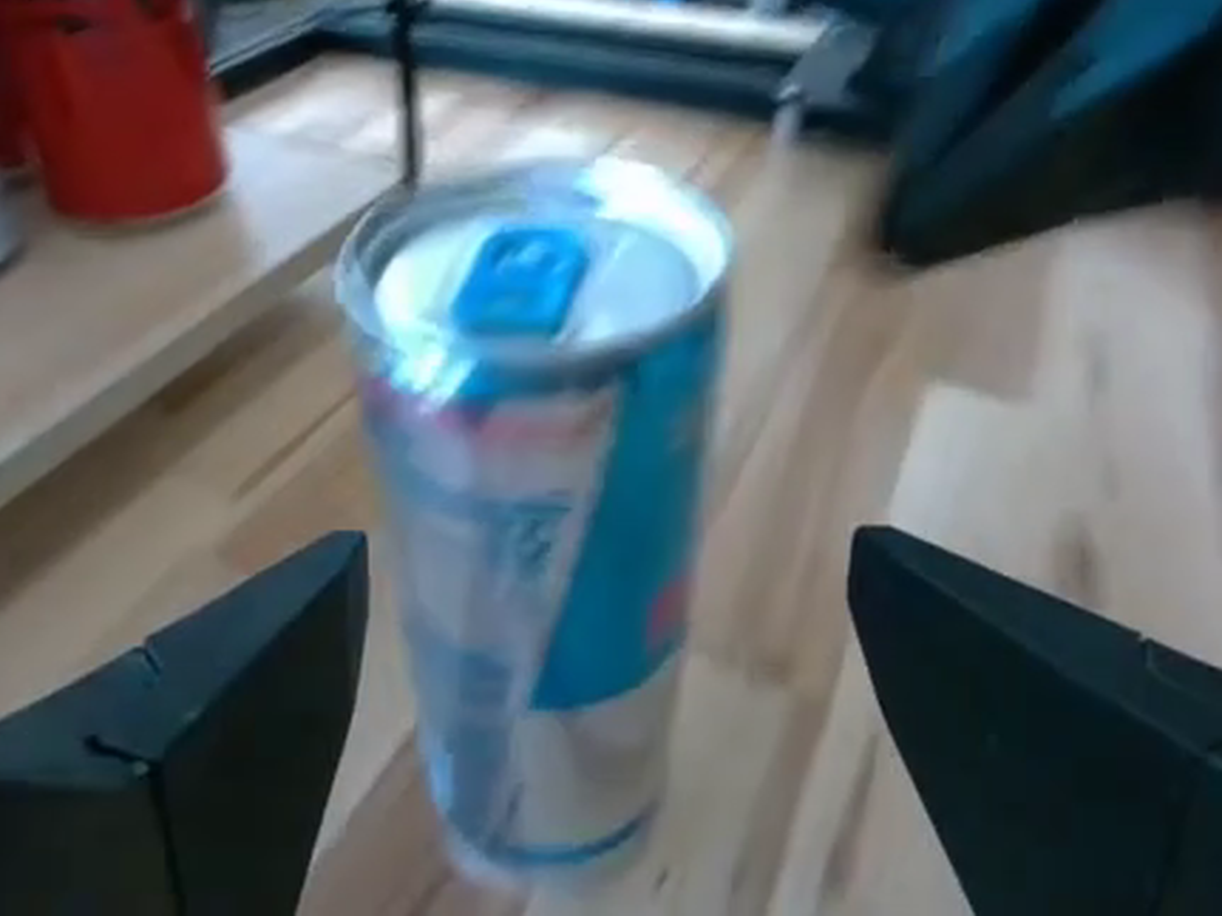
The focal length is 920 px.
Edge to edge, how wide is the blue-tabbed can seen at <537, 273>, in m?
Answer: About 0.047 metres, judging by the image.
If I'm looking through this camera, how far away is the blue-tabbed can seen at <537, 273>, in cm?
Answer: Approximately 12.0 centimetres.
